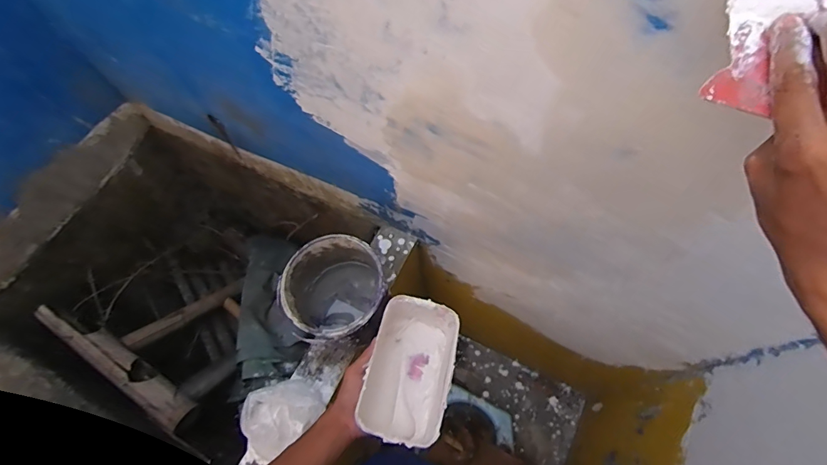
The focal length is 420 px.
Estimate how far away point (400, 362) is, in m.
0.559
